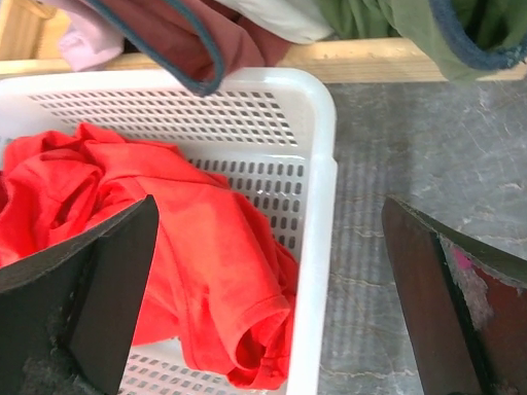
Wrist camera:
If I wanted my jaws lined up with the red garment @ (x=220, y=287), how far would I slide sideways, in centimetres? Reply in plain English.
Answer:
With respect to the gripper tips, the lateral displacement of the red garment @ (x=220, y=287) is 3.6 cm left.
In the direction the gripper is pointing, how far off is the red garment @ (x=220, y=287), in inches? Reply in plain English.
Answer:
Counting only the direction the gripper points, the red garment @ (x=220, y=287) is ahead of the jaw tips by 1.3 in.
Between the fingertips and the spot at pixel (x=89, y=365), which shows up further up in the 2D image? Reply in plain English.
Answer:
The fingertips are further up in the 2D image.
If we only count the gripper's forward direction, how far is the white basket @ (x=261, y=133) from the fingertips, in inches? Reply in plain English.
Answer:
Measured along the approach axis, the fingertips are short of the white basket @ (x=261, y=133) by 6.3 in.
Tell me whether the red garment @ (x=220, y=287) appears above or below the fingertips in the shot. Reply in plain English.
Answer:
The red garment @ (x=220, y=287) appears below the fingertips in the shot.
